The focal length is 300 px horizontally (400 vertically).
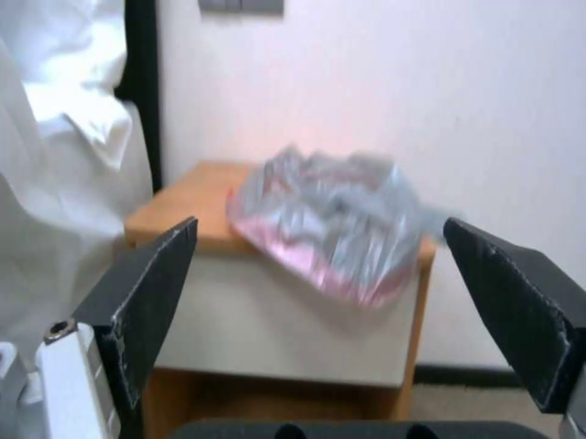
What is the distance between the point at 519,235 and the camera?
0.695 meters

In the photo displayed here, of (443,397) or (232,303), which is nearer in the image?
(232,303)

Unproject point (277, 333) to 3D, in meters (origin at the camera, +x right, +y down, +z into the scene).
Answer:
(-0.018, 0.114, 0.387)

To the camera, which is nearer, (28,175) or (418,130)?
(28,175)

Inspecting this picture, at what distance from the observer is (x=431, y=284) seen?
734mm

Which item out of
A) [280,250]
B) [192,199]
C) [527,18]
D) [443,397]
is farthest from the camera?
[443,397]

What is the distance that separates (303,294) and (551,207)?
2.207 feet

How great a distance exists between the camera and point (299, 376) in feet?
1.330

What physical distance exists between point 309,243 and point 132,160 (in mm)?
372

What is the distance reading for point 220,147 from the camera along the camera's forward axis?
0.663 metres

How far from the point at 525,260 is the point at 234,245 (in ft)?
0.956

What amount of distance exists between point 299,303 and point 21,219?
27.6 centimetres

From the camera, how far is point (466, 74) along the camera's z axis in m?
0.613

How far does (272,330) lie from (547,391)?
338 millimetres

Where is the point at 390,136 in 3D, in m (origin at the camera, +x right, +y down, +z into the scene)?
(0.220, -0.133, 0.649)

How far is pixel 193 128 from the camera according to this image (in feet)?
2.144

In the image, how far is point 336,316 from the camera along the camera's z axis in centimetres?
38.0

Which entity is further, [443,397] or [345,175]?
[443,397]

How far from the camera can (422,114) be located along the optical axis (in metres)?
0.635

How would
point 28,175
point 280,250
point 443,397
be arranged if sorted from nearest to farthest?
point 28,175 < point 280,250 < point 443,397

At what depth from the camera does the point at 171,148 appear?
665 millimetres

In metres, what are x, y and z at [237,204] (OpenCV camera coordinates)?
(-0.066, -0.012, 0.365)

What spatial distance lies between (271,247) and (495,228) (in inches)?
25.33
